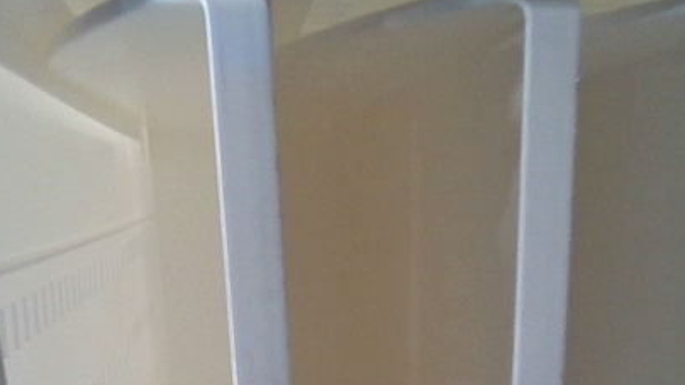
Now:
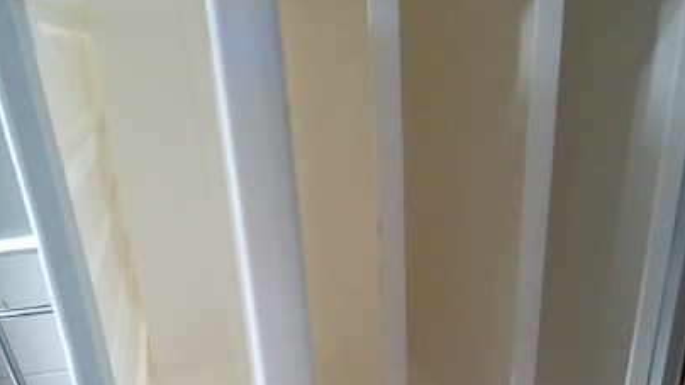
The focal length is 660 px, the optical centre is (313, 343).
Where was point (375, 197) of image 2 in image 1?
[511, 365]
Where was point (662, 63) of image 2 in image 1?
out of view
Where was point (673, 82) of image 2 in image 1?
out of view
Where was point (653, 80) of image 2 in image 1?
out of view
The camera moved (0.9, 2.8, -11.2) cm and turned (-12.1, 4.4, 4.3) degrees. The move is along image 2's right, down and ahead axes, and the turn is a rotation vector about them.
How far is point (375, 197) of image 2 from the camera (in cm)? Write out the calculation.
In image 1: (511, 365)
Lens distortion: small
Without the rotation = (511, 365) rotated by (12.1, -4.4, -4.3) degrees = (456, 212)
Shift in x = 456 − 375 = 81 px
Pixels from centre = 456 − 313 = 143 px
Depth = (focal length × move right − pixels from centre × move ahead) / shift = (660 × 0.9 − 143 × (-11.2)) / 81 = (594 − (-1601.6)) / 81 = 2195.6 / 81 = 27.1 cm
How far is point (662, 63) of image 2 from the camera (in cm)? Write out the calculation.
In image 1: out of view, so can't triangulate
Depth by eye ≈ 28.1 cm
